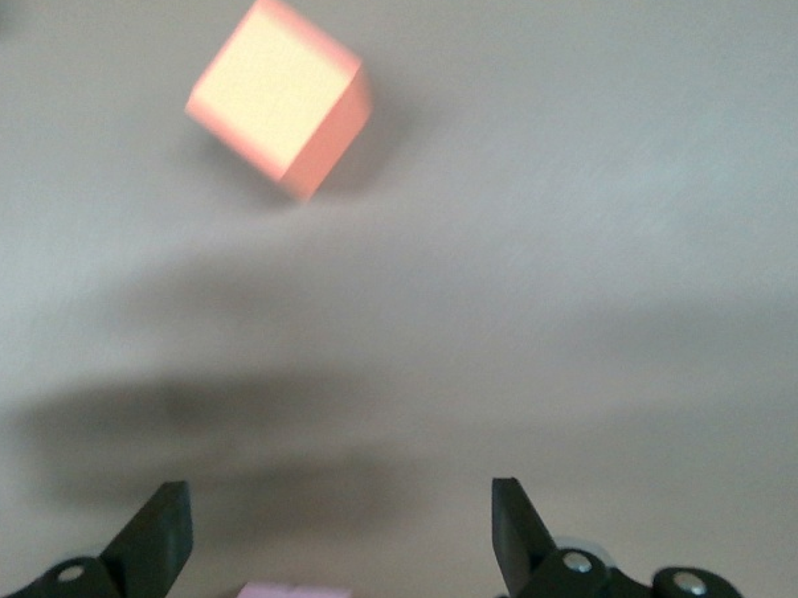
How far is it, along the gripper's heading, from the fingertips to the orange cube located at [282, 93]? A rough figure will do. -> roughly 0.09 m
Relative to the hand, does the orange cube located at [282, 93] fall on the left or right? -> left
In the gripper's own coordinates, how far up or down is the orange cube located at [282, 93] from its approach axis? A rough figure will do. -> up 0.14 m
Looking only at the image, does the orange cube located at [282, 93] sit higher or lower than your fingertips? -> higher
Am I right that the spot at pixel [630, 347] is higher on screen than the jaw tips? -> yes
